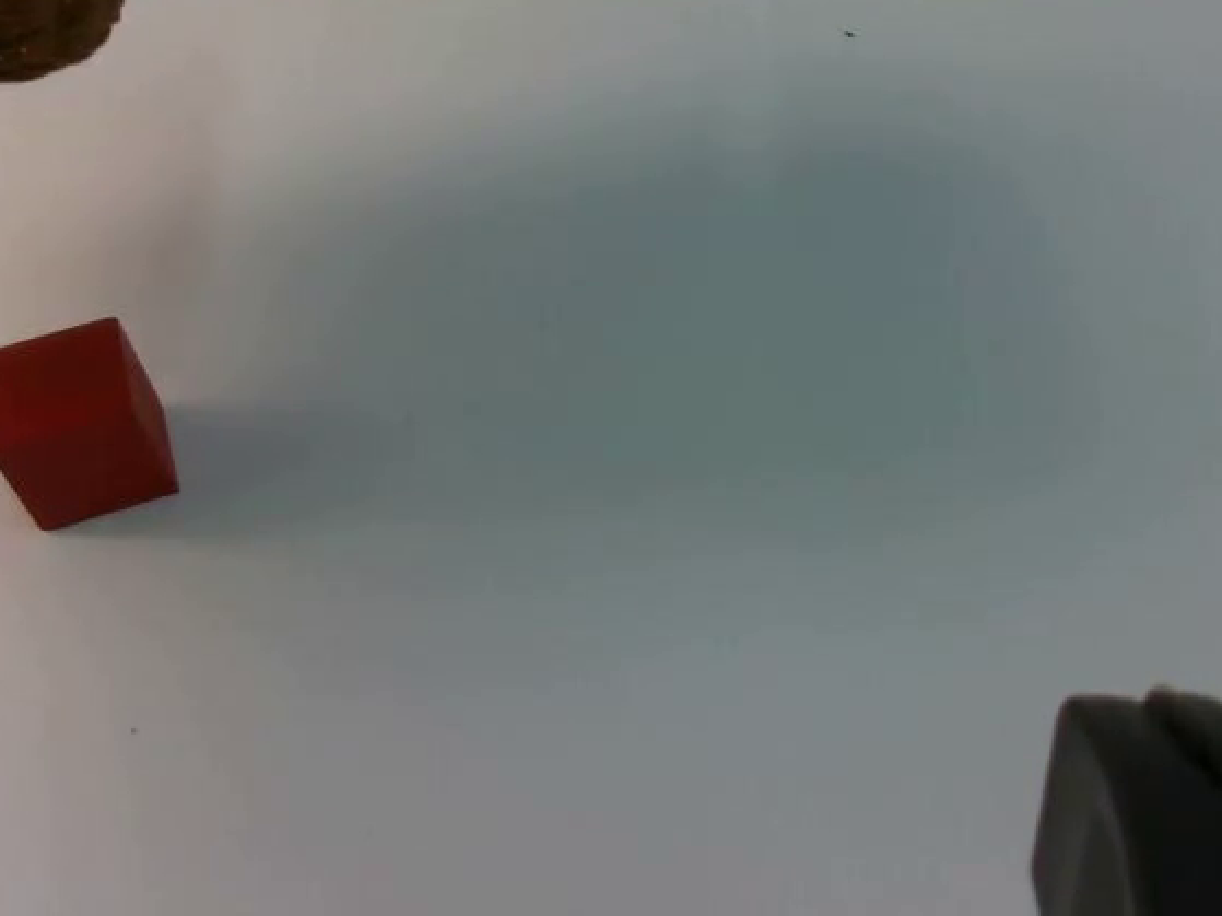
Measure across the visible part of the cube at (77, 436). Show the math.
Actual span ≈ 6.7 cm
Edge pixels: (49, 336), (100, 514)
Span in the image = √((100 - 49)² + (514 - 336)²) = 185 px
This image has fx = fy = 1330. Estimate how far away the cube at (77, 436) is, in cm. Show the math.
Distance from the camera = focal length · actual span / span in the image = 1330 · 6.7 / 185 = 48.2 cm
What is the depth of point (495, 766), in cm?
42.1
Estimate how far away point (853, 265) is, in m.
0.561
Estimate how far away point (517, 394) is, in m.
0.523
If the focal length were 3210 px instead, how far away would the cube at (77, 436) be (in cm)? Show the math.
Distance from the camera = focal length · actual span / span in the image = 3210 · 6.7 / 185 = 116.3 cm
